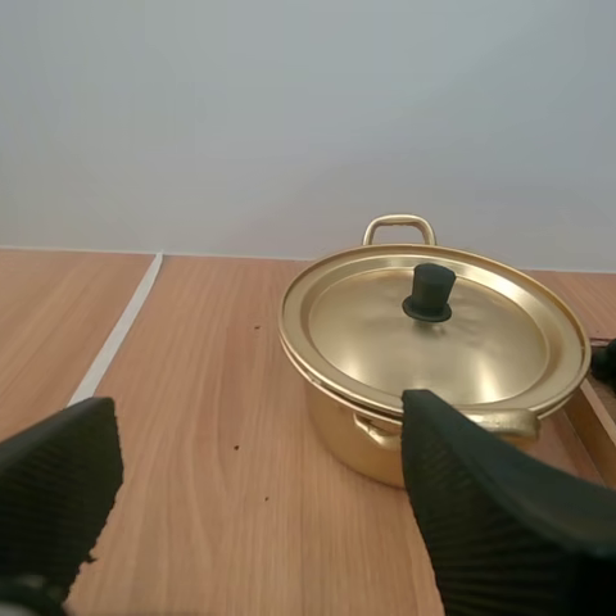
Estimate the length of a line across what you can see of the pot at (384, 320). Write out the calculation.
True size ≈ 16.7 cm
Edge pixels: (316, 429), (528, 276)
Apparent size = √((528 − 316)² + (429 − 276)²) = 261 px
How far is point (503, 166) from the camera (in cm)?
44.6
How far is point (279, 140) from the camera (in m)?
0.436
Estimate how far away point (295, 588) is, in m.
0.223
